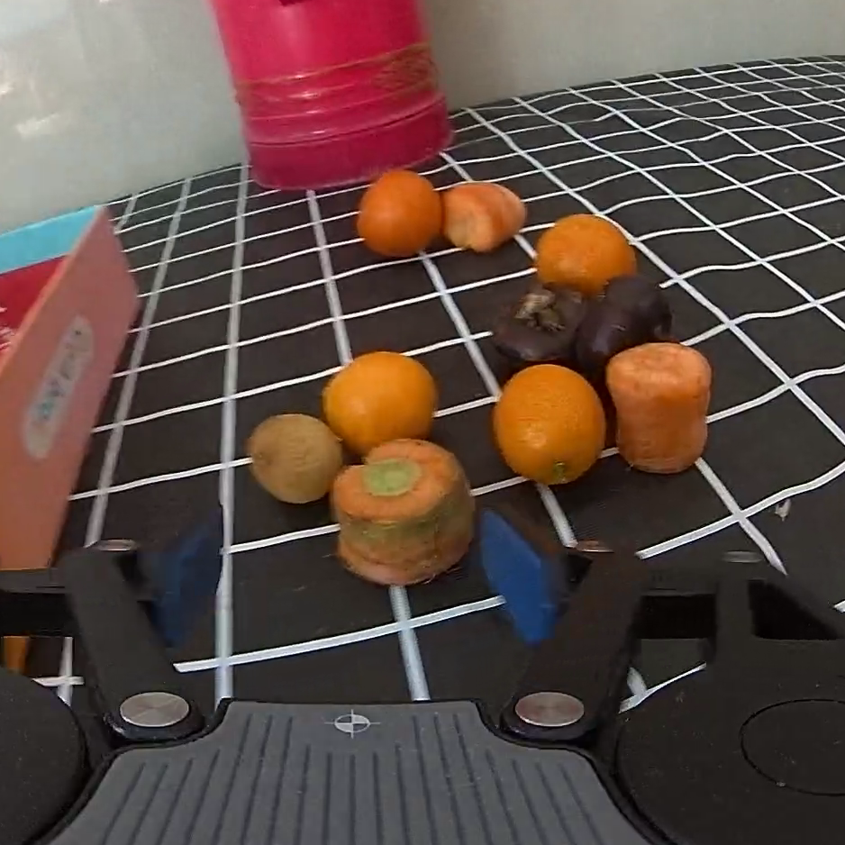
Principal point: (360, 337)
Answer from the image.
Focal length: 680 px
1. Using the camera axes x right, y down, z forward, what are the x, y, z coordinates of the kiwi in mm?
-16, 29, 185
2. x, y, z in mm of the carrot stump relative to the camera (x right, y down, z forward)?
12, 37, 153
